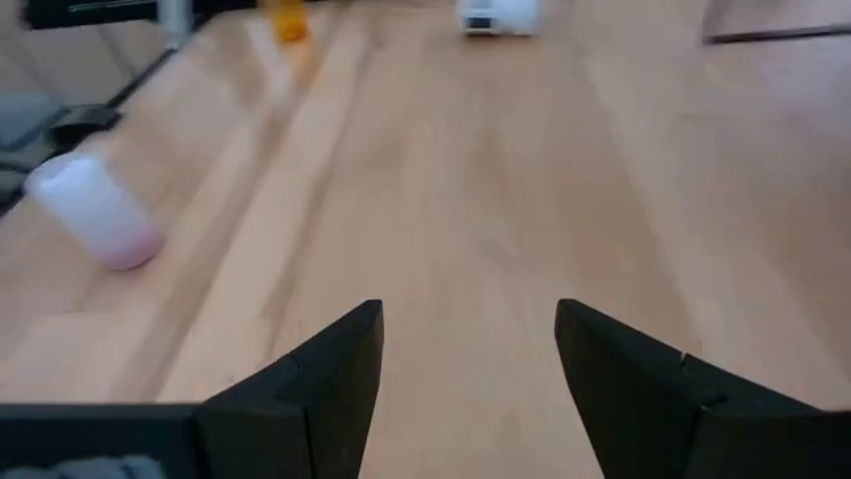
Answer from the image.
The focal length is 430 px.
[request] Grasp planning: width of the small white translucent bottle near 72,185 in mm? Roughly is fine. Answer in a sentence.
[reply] The true width of the small white translucent bottle near 72,185 is 34 millimetres.
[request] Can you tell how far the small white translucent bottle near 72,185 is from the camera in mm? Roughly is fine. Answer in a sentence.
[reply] In camera coordinates, the small white translucent bottle near 72,185 has a depth of 212 millimetres.
